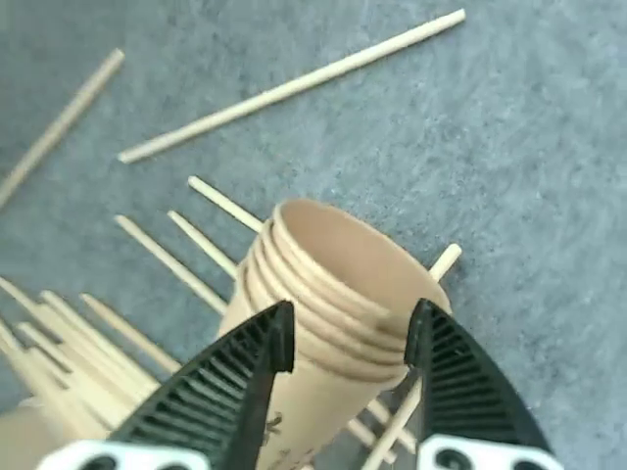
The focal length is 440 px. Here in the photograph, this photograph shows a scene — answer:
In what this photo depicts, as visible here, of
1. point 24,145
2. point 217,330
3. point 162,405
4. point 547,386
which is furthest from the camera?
point 24,145

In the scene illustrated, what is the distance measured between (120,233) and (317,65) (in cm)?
15.4

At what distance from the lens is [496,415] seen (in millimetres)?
85

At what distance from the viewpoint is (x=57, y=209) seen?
291 mm

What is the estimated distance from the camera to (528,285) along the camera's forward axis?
0.601 ft

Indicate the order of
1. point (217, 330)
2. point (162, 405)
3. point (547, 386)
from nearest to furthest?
point (162, 405) → point (547, 386) → point (217, 330)

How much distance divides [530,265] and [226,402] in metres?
0.141

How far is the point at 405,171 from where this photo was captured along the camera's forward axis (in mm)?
202

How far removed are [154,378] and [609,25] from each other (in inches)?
11.03

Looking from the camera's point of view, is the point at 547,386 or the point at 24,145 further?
the point at 24,145

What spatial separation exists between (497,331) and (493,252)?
0.034m

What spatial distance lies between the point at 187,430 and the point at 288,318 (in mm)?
46

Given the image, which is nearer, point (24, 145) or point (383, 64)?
point (383, 64)

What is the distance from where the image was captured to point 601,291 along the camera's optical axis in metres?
0.174

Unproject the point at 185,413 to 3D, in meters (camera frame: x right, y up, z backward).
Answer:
(-0.027, -0.035, -0.087)

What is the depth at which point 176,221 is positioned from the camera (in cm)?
24.9

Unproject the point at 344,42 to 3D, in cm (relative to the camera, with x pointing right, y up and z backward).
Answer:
(0.9, 9.3, -21.3)

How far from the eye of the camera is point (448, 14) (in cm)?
19.5

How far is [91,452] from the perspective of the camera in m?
0.074

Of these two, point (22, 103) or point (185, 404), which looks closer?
point (185, 404)

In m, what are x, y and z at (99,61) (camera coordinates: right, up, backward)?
(-0.142, 0.110, -0.278)

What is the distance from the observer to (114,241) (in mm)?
270

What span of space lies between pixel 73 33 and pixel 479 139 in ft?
0.873
